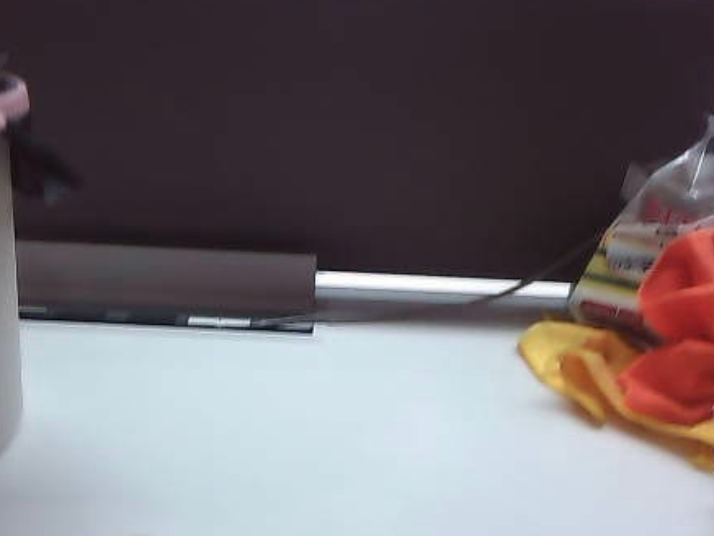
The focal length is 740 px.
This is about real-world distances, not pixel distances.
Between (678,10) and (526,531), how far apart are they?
22.65 inches

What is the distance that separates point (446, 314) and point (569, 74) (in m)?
0.289

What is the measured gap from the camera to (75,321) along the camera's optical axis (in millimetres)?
764

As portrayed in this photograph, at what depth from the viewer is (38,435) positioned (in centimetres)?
56.7

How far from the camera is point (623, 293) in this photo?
73.6 centimetres

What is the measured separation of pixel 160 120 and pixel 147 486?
0.440 meters

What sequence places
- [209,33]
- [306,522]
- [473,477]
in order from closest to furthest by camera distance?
1. [306,522]
2. [473,477]
3. [209,33]

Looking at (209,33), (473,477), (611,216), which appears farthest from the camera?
(611,216)

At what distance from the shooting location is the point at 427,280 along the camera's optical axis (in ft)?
3.059

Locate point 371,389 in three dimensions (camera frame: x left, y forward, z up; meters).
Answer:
(-0.013, 0.676, -0.111)

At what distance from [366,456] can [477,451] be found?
9.1 centimetres

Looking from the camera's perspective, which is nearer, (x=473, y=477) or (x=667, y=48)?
(x=473, y=477)

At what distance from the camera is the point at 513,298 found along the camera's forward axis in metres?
0.911

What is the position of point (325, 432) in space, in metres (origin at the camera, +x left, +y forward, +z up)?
(0.025, 0.603, -0.135)

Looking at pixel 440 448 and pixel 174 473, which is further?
pixel 440 448

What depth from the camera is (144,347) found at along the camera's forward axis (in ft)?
2.356

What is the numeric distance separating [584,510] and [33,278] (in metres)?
0.620

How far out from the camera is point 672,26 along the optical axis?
809 mm

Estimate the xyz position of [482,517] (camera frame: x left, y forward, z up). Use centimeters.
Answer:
(-8.8, 52.0, -17.5)

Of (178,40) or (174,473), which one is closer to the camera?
(174,473)

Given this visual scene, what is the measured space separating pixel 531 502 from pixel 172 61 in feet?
1.857

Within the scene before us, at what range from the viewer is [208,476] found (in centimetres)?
53.5

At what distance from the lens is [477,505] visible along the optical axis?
531 millimetres
